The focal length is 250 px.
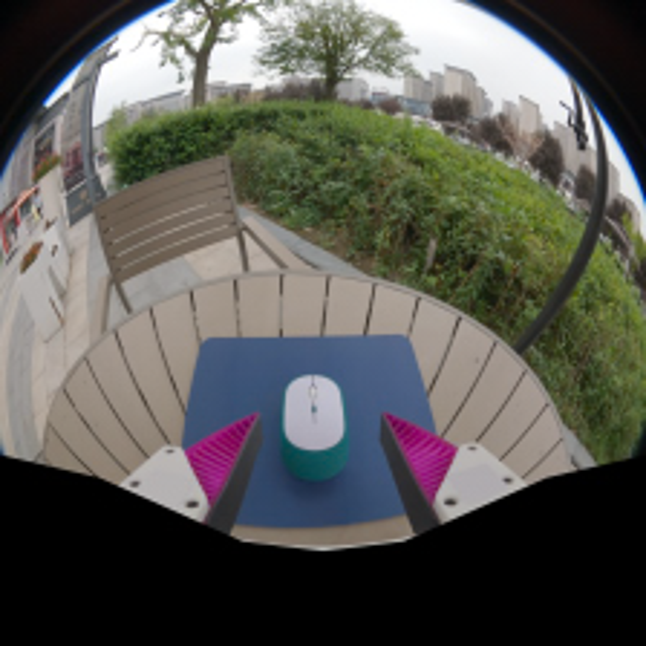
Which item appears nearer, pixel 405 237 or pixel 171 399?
pixel 171 399

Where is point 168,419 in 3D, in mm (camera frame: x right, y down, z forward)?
(-164, 103, 216)

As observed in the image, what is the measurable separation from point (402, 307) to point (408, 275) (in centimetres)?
117.7

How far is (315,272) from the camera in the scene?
386mm

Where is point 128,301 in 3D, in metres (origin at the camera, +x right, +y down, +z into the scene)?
(-0.640, -0.068, 0.639)

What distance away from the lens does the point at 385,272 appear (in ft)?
4.912

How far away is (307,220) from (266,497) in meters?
1.879

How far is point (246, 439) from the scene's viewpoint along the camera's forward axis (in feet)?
0.386

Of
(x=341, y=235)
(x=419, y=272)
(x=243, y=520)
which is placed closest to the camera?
(x=243, y=520)

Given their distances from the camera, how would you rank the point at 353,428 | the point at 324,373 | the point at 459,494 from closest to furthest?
the point at 459,494 → the point at 353,428 → the point at 324,373

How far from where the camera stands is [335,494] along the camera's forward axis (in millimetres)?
185

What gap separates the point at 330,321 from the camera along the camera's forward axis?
32.1 centimetres

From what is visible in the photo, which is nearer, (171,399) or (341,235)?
(171,399)

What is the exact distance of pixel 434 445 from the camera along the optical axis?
10.6 centimetres

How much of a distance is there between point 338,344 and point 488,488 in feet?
0.789

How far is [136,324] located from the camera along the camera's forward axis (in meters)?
0.293

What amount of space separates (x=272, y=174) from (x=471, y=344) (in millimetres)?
2136

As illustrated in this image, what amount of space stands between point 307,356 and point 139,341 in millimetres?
231

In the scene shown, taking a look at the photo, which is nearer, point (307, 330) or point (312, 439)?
point (312, 439)

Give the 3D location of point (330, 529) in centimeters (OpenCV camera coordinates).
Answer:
(0.6, 18.1, 16.3)

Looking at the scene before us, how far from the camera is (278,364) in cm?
27.1

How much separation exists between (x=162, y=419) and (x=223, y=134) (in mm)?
3173

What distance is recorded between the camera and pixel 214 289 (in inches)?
13.72
